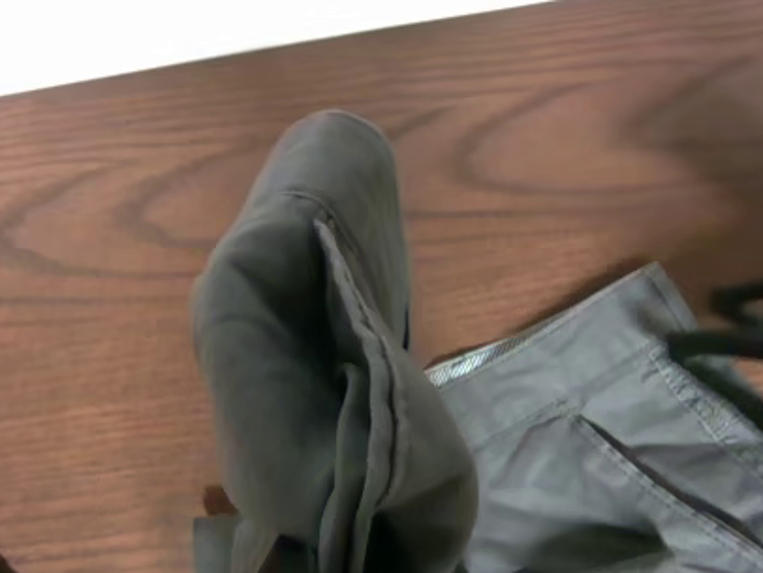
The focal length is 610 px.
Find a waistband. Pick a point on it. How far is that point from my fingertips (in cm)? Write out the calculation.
Where the fingertips would meet: pixel (336, 532), depth ≈ 9.5 cm
Waistband: pixel (534, 371), depth ≈ 33.4 cm
Ahead = object depth - fingertip depth = 33.4 - 9.5 = 23.9 cm
Right of the fingertips ≈ 10.6 cm
Down from the fingertips ≈ -0.4 cm
Distance = √(ahead² + right² + down²) = √(23.9² + 10.6² + (-0.4)²) = 26.1 cm
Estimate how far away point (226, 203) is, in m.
0.372
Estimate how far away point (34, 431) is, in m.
0.343
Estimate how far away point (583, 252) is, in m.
0.360
